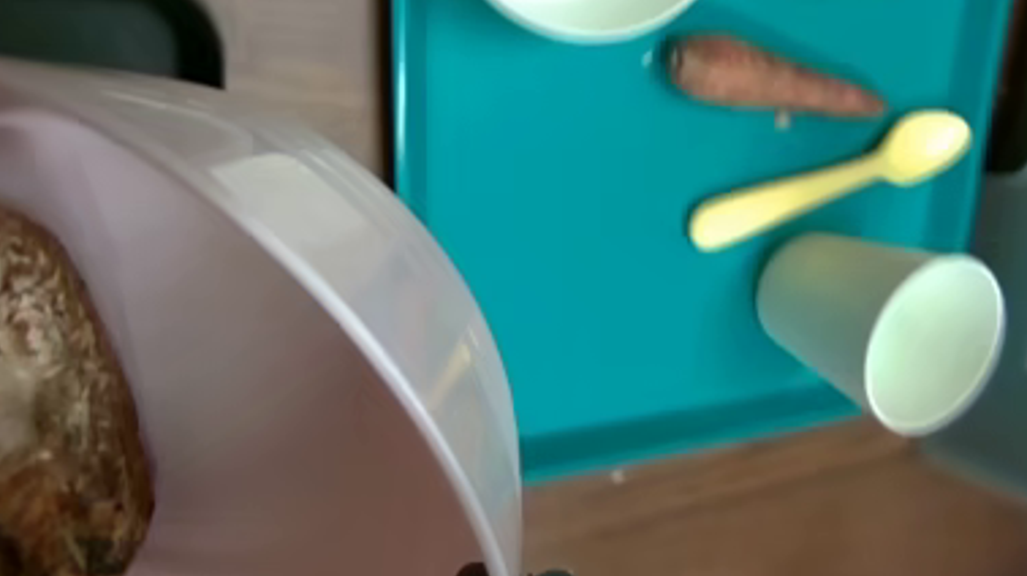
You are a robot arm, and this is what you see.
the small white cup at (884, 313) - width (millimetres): 69
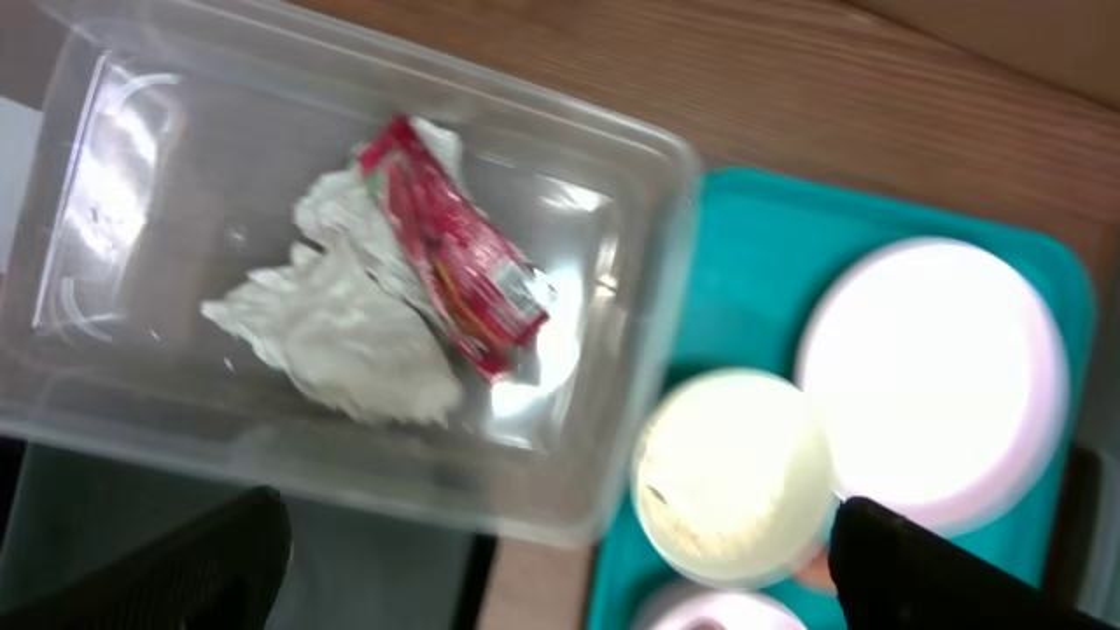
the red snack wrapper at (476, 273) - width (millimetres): 45
